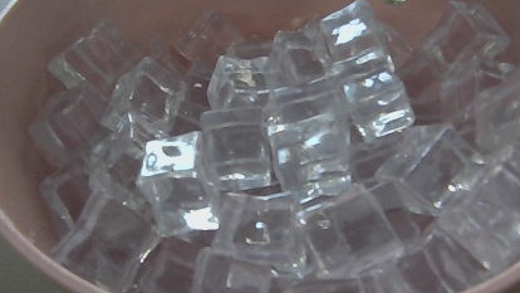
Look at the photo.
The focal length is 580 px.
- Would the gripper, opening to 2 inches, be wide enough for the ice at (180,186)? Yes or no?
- Yes.
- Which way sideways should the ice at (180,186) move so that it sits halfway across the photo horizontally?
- Right.
